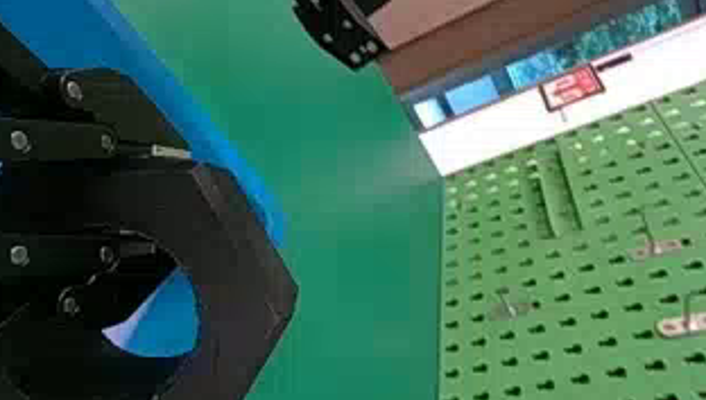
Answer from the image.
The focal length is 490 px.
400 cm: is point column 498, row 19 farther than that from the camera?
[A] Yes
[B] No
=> B
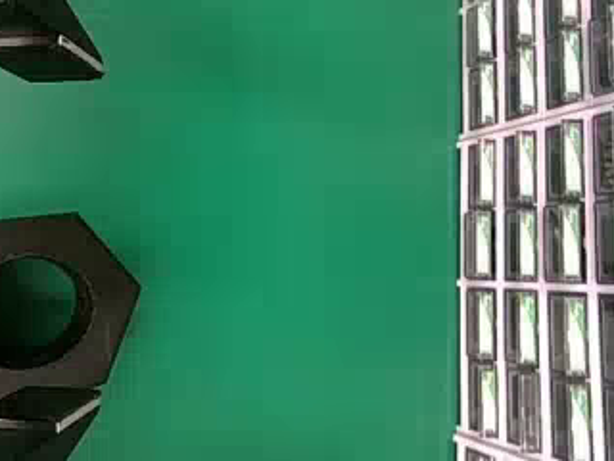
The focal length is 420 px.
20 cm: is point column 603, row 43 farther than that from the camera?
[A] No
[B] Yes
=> B
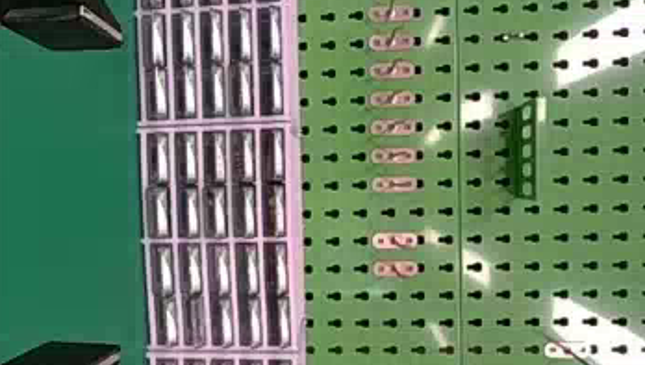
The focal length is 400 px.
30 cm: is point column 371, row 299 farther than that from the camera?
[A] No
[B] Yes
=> B
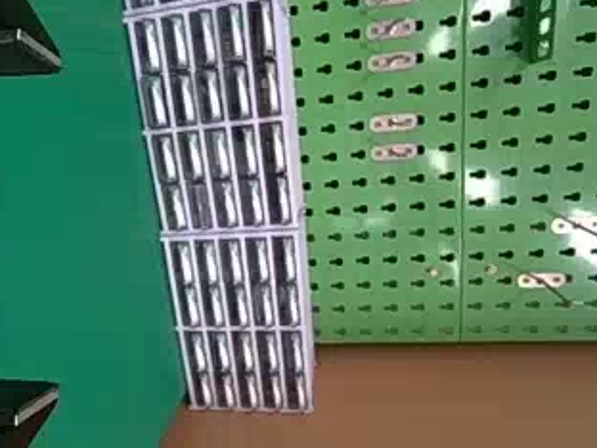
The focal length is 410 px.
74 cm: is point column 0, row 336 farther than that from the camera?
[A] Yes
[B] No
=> B
